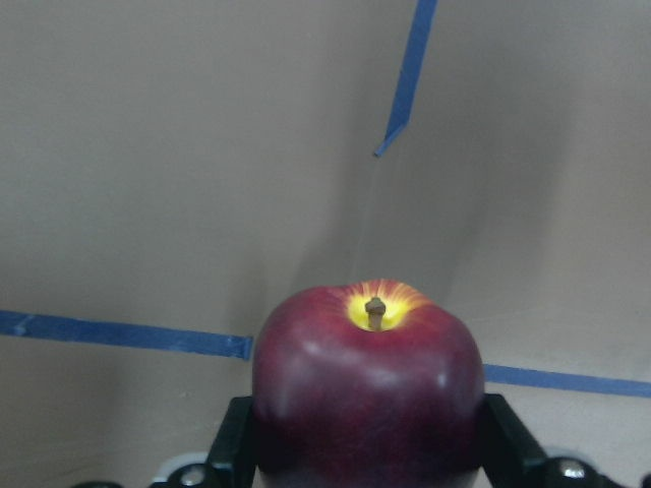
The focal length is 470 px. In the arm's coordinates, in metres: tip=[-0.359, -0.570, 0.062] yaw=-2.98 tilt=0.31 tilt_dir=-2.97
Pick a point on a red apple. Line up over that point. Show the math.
Red apple: at (369, 373)
Going straight down, the gripper lands at: (364, 414)
Gap right in the image ≈ -0.005 m
Gap up in the image ≈ 0.021 m
Image right, in the arm's axes = (cos(yaw), sin(yaw)) = (cos(-2.98), sin(-2.98)) = (-0.987, -0.161)
Image up, in the arm's axes = (-sin(yaw), cos(yaw)) = (0.161, -0.987)
Move = gap right × image right + gap up × image up = -0.005 × (-0.987, -0.161) + 0.021 × (0.161, -0.987) = (0.008, -0.020) m
Goal = tip + move = (-0.359, -0.570) + (0.008, -0.020) = (-0.351, -0.590) m
Distance to move = √(0.008² + (-0.020)²) = 0.022 m
Already lined up (within 0.02 m)? 0.022 ≥ 0.02, so no
